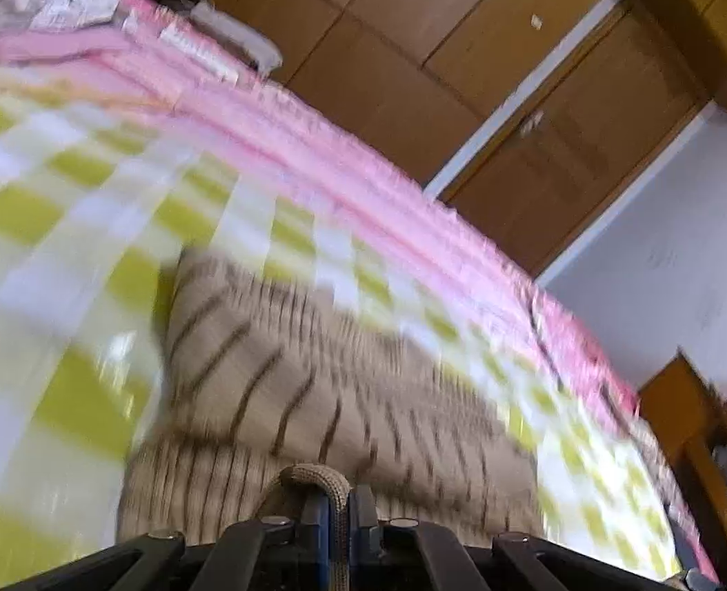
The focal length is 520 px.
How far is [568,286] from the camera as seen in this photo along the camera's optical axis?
3.239m

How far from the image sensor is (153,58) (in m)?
0.817

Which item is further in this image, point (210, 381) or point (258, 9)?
point (258, 9)

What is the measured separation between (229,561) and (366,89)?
238.8cm

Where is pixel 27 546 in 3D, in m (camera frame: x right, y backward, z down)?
(-0.144, -0.164, 0.101)

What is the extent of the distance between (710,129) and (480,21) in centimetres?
191.6

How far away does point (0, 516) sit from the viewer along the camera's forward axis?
164mm

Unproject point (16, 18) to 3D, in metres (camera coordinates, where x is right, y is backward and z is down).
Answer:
(-0.417, -0.460, -0.369)

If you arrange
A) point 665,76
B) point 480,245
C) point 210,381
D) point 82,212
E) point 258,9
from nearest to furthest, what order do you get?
point 210,381 < point 82,212 < point 480,245 < point 258,9 < point 665,76

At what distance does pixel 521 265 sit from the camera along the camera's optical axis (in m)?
3.361

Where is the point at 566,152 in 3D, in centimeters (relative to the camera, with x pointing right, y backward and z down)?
(127.0, -297.6, -93.7)

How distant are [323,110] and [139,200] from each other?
2029 mm

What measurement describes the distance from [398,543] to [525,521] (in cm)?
36.5

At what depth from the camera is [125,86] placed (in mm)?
657

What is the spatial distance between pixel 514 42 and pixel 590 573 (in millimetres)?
2523

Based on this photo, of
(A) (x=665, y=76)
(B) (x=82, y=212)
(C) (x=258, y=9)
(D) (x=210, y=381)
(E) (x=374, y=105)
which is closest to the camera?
(D) (x=210, y=381)

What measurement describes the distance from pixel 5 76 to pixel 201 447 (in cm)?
48.3

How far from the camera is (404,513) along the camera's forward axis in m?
0.332

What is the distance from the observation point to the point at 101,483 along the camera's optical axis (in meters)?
0.215

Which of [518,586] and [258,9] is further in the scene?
[258,9]

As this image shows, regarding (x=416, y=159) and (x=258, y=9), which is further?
(x=416, y=159)

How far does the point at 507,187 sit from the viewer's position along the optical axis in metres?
3.086

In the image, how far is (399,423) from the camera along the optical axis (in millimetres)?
380
